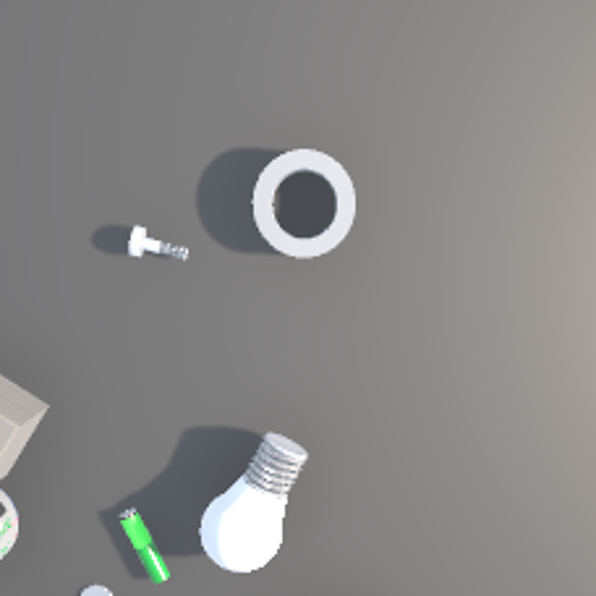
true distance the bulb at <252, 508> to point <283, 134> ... 18.5 cm
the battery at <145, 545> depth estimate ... 41.4 cm
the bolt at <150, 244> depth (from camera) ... 40.0 cm
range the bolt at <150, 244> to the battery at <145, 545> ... 16.2 cm
